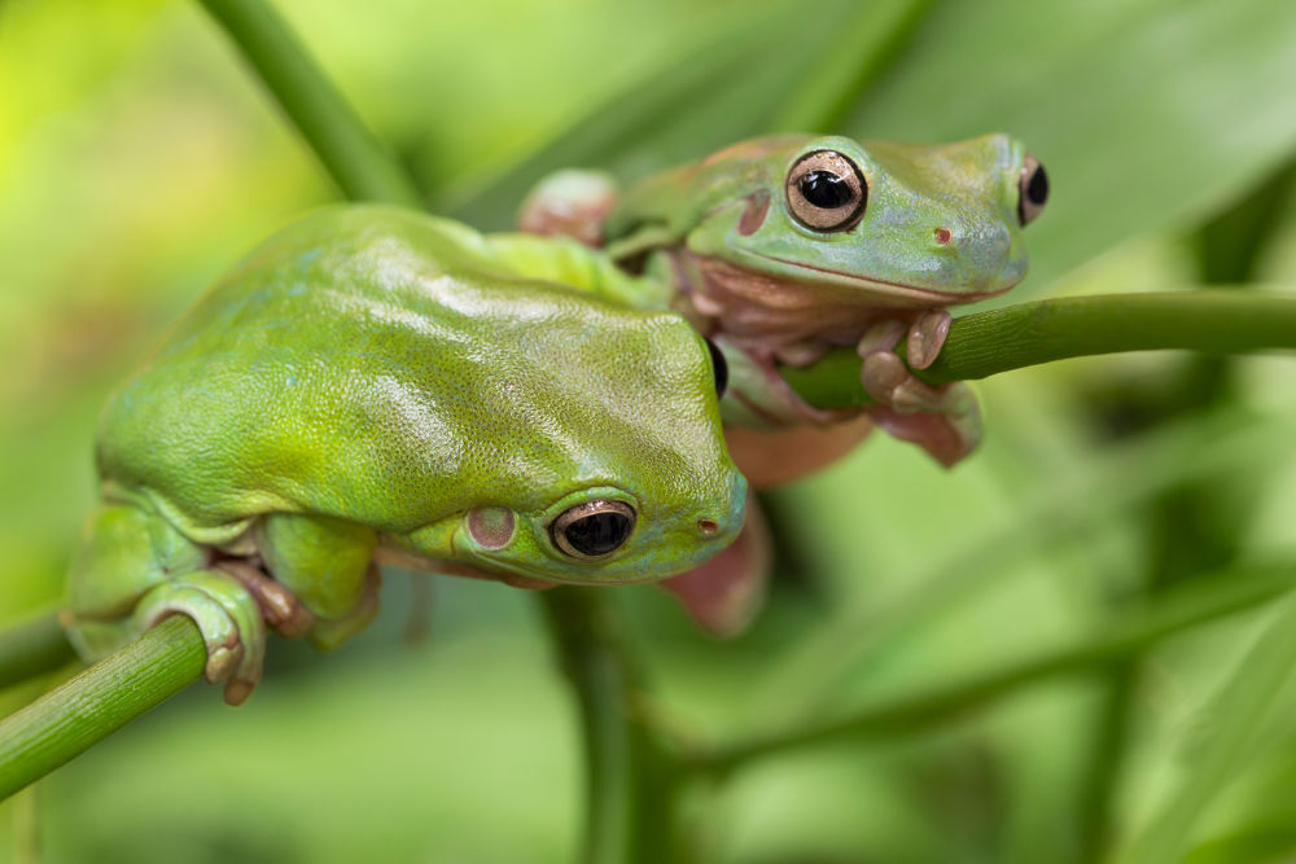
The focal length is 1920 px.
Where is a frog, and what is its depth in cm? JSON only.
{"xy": [399, 438], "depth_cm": 18.8}
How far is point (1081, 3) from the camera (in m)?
0.255
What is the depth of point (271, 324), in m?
0.195
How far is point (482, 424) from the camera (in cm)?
18.8
